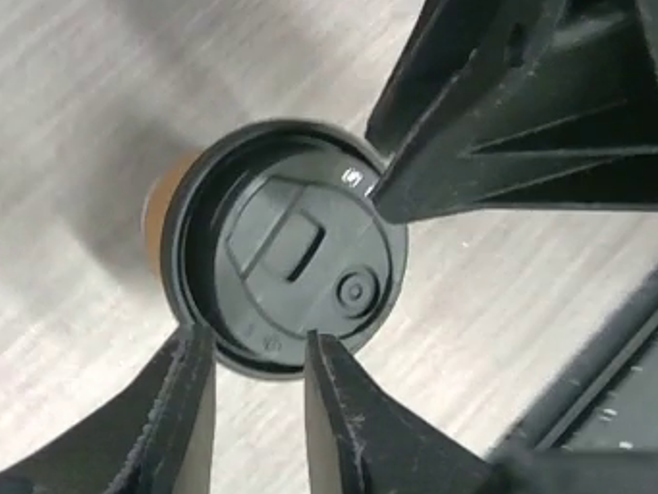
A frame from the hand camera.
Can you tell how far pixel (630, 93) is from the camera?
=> 0.175 metres
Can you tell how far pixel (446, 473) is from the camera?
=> 0.078 metres
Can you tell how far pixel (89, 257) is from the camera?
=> 0.314 metres
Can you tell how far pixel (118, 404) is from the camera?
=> 0.099 metres
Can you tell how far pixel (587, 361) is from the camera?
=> 0.469 metres
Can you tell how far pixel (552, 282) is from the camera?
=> 0.438 metres
